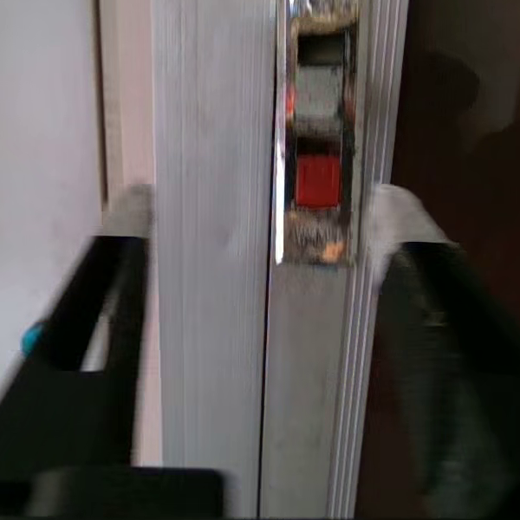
The span of the red latch from edge to edge is 1.1 cm.
In camera coordinates, the red latch has a depth of 13.6 cm.
